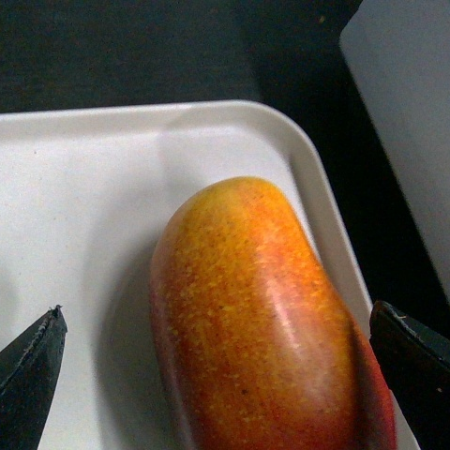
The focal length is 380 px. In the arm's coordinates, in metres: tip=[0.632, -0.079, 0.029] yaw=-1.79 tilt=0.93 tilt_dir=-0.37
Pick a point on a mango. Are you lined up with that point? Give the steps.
Mango: at (267, 280)
Going straight down, the gripper lands at: (215, 318)
Offset right in the image ≈ 0.010 m
Offset up in the image ≈ 0.006 m
Image right, in the arm's axes = (cos(yaw), sin(yaw)) = (cos(-1.79), sin(-1.79)) = (-0.217, -0.976)
Image up, in the arm's axes = (-sin(yaw), cos(yaw)) = (0.976, -0.217)
Move = offset right × image right + offset up × image up = 0.010 × (-0.217, -0.976) + 0.006 × (0.976, -0.217) = (0.004, -0.011) m
New position = tip + move = (0.632, -0.079) + (0.004, -0.011) = (0.636, -0.090) m
Length of the move = √(0.004² + (-0.011)²) = 0.012 m
Lined up (within 0.02 m)? 0.012 < 0.02, so yes
